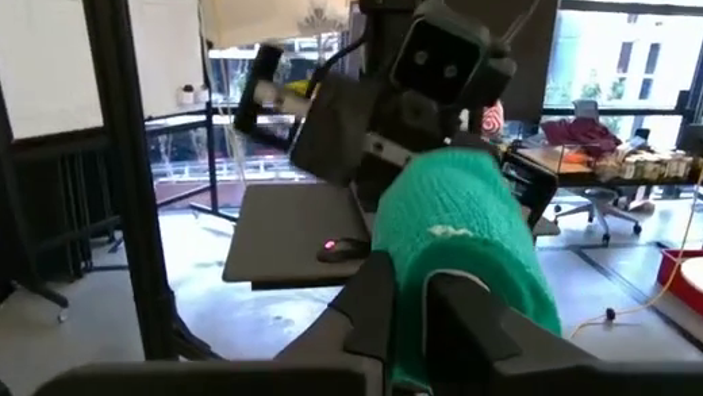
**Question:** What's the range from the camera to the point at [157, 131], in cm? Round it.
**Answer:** 285 centimetres

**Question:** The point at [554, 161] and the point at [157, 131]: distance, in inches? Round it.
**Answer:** 94 inches

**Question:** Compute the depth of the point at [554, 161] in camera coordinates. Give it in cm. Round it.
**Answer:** 212 centimetres

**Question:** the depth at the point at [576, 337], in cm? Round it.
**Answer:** 214 centimetres

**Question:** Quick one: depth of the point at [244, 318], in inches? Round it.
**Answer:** 90 inches

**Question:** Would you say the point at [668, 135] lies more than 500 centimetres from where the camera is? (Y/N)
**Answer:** N

